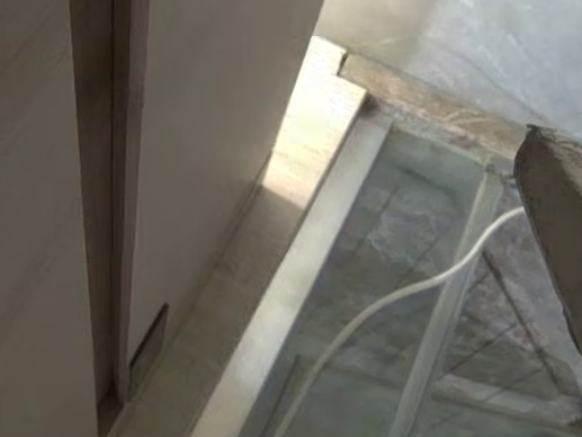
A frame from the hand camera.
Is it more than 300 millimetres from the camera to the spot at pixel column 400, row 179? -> Yes.
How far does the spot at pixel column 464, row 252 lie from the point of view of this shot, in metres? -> Depth: 0.753 metres.
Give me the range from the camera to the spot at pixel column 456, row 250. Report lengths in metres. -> I'd say 0.756 metres.
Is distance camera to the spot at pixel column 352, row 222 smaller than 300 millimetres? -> No.
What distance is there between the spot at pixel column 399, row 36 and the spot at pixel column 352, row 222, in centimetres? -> Looks like 18.4 centimetres.
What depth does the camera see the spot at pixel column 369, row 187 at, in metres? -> Approximately 0.761 metres.
